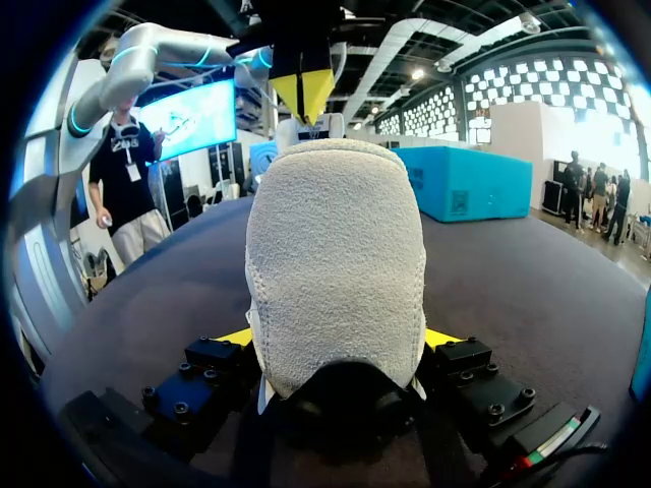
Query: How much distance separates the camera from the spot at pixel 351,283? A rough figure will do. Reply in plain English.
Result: Approximately 6 cm.
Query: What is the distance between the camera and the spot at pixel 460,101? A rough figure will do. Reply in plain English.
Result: 425 cm from the camera.
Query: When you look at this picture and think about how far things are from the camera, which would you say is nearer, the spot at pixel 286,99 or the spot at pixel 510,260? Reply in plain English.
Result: That would be the spot at pixel 286,99.
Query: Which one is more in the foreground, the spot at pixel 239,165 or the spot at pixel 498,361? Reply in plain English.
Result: Closer: the spot at pixel 498,361
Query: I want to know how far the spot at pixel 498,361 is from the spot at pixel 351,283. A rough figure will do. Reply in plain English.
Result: Close to 13 cm.
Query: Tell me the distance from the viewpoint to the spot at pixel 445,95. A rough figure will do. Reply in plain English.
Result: 466 cm.
